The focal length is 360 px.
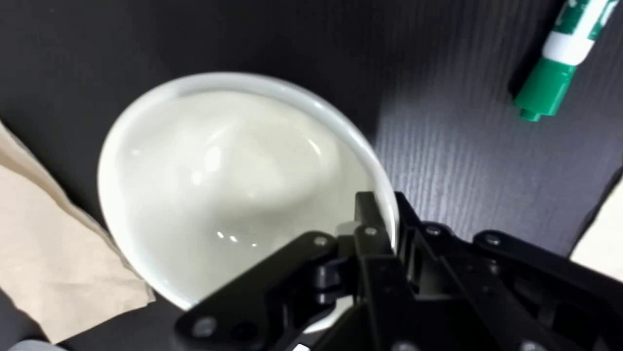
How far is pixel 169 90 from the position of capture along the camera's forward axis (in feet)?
0.424

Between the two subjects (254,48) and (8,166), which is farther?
(8,166)

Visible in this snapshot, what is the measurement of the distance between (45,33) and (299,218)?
6.27 inches

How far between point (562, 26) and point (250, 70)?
0.466ft

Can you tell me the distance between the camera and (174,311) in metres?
0.279

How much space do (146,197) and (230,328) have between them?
0.104 m

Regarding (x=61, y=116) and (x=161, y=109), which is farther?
(x=61, y=116)

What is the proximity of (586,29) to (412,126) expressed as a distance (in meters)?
0.081

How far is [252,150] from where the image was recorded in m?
0.191

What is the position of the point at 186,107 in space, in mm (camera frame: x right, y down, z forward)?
(-54, -30, 151)

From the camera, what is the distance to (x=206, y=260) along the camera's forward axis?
187 mm

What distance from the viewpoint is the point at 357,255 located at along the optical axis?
0.364 feet

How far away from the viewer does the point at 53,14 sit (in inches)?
6.85

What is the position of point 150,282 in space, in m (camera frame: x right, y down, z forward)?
(-0.076, 0.049, 0.168)

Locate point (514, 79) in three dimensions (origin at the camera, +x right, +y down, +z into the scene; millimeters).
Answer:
(98, -47, 174)

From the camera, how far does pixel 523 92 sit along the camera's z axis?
0.169m

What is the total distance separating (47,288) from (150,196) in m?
0.169

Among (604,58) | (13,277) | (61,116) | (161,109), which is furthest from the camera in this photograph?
(13,277)

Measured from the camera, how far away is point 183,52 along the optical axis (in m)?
0.179

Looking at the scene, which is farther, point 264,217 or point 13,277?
point 13,277

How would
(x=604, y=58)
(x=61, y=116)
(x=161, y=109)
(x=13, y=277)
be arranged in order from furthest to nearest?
(x=13, y=277)
(x=61, y=116)
(x=604, y=58)
(x=161, y=109)

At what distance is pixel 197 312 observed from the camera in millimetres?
89

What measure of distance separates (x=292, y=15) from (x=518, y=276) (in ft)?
0.462
